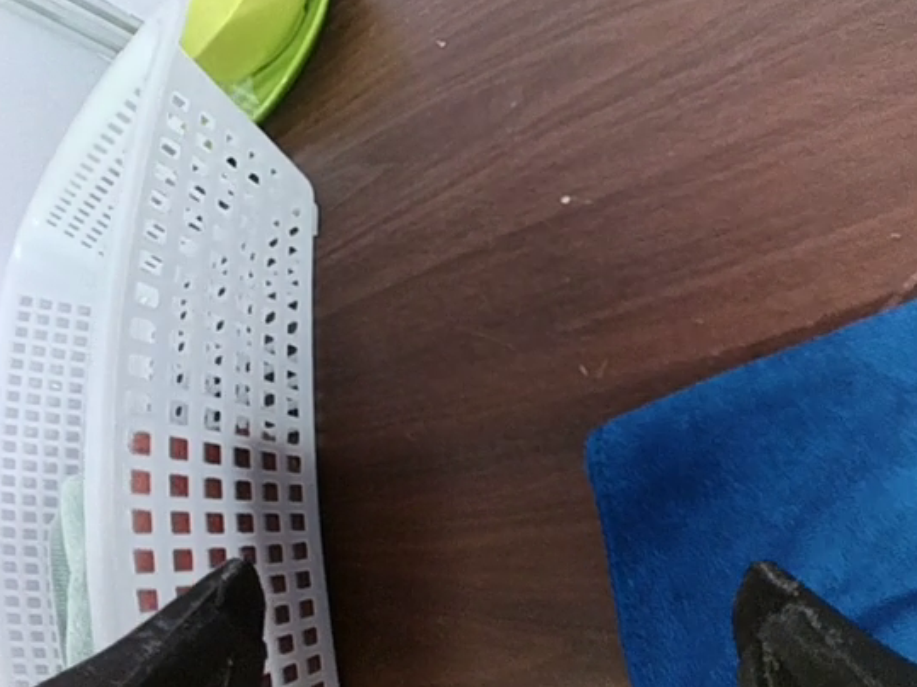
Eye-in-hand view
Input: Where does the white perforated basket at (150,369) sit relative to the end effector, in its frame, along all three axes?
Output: The end effector reaches the white perforated basket with its fingertips after moving 0.095 meters to the left, 0.014 meters up and 0.054 meters forward.
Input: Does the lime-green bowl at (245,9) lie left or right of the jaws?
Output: With the gripper as reference, the lime-green bowl sits to the left.
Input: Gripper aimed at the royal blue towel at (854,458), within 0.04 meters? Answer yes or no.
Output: No
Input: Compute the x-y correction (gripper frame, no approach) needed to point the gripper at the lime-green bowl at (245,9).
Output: The alignment correction needed for the lime-green bowl at (245,9) in the gripper's frame is 0.138 meters to the left and 0.125 meters up.
